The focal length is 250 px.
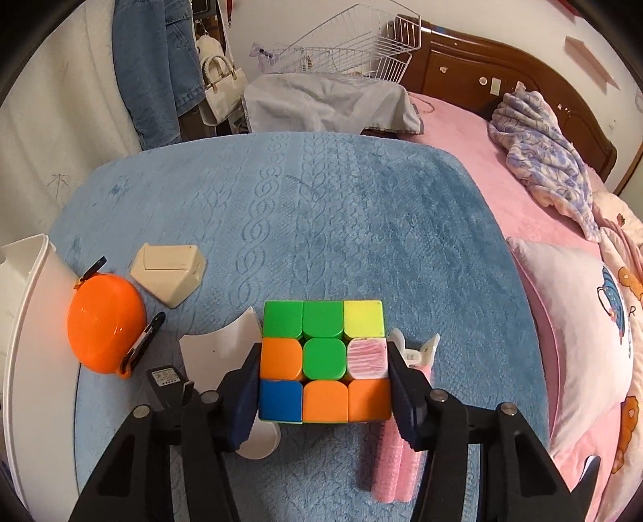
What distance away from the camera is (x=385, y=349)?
0.103 metres

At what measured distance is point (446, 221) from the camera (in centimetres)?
22.1

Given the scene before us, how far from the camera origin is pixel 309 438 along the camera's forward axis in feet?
0.417

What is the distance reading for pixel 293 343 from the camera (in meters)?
0.102

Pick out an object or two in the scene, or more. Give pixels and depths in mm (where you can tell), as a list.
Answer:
- black charger (167, 380): 116 mm
- cream box (169, 273): 155 mm
- wire basket (354, 44)
- orange round case (105, 325)
- blue blanket (322, 209): 220 mm
- pink bed (462, 133): 623 mm

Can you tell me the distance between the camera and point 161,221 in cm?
20.9

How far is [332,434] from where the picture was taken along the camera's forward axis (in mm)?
129

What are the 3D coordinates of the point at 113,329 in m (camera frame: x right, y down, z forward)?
(-0.141, 0.030, 0.118)

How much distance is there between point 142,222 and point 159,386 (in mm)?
188

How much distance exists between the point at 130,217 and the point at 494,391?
391 millimetres

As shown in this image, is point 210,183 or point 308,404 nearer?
point 308,404

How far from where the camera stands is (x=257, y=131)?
0.591 metres

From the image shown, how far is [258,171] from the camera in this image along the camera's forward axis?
0.249 metres

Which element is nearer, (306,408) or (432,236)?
(306,408)

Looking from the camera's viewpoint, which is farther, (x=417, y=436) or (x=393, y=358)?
(x=393, y=358)

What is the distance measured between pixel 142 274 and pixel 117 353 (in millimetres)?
64

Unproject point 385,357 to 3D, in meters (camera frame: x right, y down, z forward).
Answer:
(0.026, 0.032, 0.101)

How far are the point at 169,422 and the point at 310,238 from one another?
168mm
